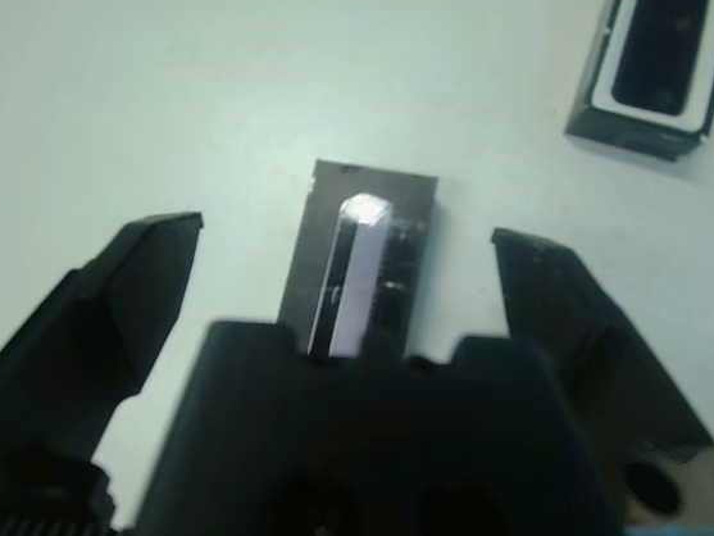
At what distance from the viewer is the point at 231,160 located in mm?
191

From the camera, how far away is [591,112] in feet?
0.509

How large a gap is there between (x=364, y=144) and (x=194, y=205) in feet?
0.301

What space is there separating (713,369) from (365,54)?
0.205 metres

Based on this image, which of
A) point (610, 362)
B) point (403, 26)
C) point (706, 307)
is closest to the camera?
point (610, 362)

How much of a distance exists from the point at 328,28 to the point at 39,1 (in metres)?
0.199

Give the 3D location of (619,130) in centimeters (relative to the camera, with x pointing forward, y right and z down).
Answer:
(15.8, 10.9, -5.7)

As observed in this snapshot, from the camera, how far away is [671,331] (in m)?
0.153

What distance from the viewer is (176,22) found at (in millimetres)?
210

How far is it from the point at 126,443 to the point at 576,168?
0.240 metres

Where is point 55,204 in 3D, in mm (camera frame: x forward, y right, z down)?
(202, -165, -35)

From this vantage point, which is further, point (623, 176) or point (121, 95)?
point (121, 95)

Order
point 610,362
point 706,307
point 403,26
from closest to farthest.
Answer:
point 610,362 → point 706,307 → point 403,26

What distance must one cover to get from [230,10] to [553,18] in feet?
0.555

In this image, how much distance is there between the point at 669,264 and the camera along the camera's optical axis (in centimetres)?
15.7

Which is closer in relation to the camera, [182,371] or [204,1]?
[182,371]

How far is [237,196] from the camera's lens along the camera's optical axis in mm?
188

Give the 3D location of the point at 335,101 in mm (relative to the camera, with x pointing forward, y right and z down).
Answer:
(188, -11, -84)

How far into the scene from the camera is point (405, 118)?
7.17 inches

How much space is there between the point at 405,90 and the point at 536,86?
2.37 inches

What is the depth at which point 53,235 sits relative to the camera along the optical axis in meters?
0.199

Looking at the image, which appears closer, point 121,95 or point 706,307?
point 706,307

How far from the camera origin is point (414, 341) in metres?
0.166
